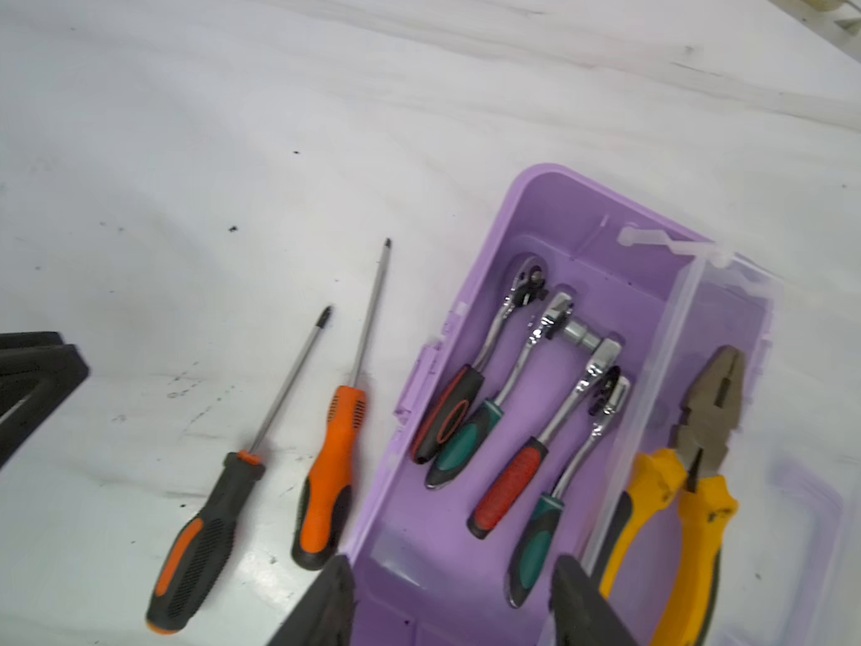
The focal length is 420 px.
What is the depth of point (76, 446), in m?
0.27
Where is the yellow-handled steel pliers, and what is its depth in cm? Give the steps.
Position in the image: (683, 467)
Edges: (623, 493), (727, 523)
Size in the image = √((727 − 623)² + (523 − 493)²) = 108 px
True size ≈ 4.6 cm
Depth = focal length × true size ÷ size in the image = 420 × 4.6 ÷ 108 = 17.9 cm
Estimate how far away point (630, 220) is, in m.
0.24
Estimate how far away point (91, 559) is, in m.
0.26
